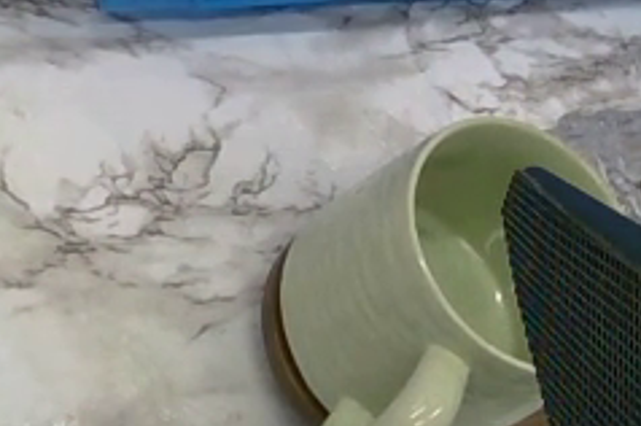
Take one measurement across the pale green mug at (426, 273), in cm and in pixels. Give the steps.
Real size ~ 9.3 cm
Endpoints: (372, 175), (511, 425)
Size in the image = sqrt((511 - 372)**2 + (425 - 175)**2) = 286 px
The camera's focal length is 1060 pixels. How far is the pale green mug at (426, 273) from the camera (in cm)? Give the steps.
Distance = focal length * real size / size in the image = 1060 * 9.3 / 286 = 34.5 cm
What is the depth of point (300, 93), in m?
0.487
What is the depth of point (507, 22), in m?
0.562
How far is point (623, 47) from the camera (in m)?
0.586
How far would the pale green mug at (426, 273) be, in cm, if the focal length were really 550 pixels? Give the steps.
Distance = focal length * real size / size in the image = 550 * 9.3 / 286 = 17.9 cm
